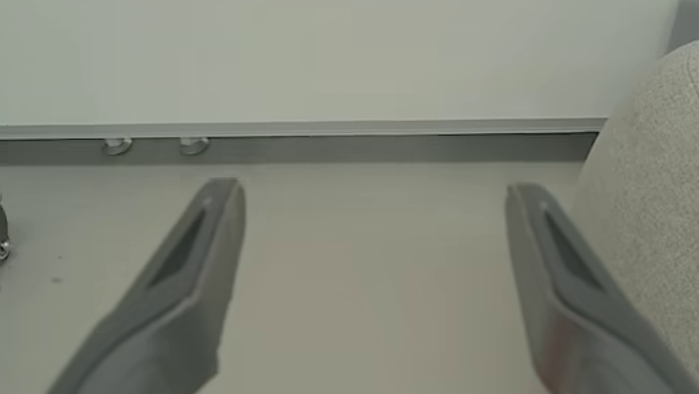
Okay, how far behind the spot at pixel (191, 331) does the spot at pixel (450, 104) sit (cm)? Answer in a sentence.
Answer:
My estimate is 62.8 cm.
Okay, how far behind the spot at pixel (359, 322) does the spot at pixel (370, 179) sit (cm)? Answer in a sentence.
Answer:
My estimate is 14.4 cm.
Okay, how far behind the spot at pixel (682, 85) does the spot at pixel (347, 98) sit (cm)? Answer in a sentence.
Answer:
My estimate is 36.1 cm.
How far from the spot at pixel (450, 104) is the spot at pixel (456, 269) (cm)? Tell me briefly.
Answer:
Approximately 17.7 cm.
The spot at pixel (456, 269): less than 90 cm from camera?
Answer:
Yes.
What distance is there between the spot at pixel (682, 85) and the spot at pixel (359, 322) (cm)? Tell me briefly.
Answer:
Around 37.6 cm.
